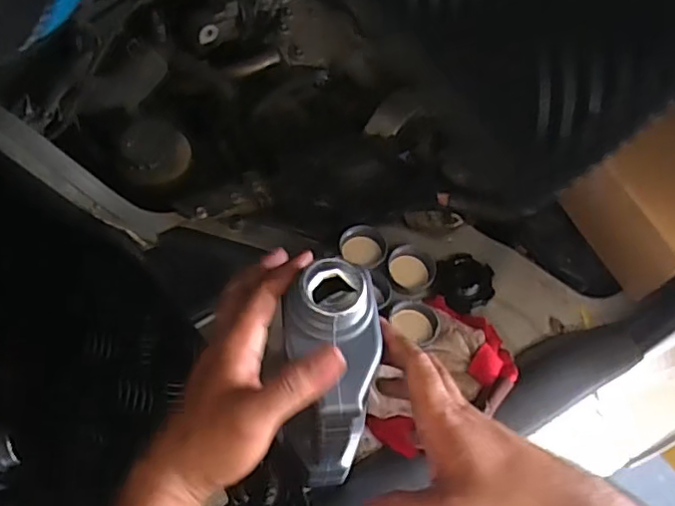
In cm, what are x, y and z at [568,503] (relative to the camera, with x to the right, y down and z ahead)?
(12.3, 13.3, 32.2)

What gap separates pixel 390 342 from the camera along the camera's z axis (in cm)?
39.8

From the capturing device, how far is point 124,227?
2.125ft

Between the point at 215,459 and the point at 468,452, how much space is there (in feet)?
0.463

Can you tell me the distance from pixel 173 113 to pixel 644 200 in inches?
26.01

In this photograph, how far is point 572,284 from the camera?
663mm

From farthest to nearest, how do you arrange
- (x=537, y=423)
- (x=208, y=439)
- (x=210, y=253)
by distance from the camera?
(x=210, y=253) → (x=537, y=423) → (x=208, y=439)

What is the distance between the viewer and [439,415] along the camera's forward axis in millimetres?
358

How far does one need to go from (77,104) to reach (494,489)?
0.612 m

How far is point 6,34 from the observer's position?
0.158 m

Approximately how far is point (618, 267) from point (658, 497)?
39.24 inches

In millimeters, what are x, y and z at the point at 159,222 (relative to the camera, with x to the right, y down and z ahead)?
(-196, -33, 654)

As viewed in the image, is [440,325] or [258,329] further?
[440,325]

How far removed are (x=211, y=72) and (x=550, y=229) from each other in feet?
1.513

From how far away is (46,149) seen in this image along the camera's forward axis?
0.654 metres

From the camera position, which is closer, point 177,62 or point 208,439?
point 208,439

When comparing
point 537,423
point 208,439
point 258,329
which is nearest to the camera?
point 208,439

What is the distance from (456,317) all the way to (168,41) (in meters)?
0.516

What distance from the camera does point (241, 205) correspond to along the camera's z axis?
2.170ft

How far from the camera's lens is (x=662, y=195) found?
552mm

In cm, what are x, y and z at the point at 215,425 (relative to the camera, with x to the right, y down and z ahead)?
(-6.7, 9.5, 32.6)

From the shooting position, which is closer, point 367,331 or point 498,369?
point 367,331

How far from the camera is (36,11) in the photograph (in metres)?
0.171
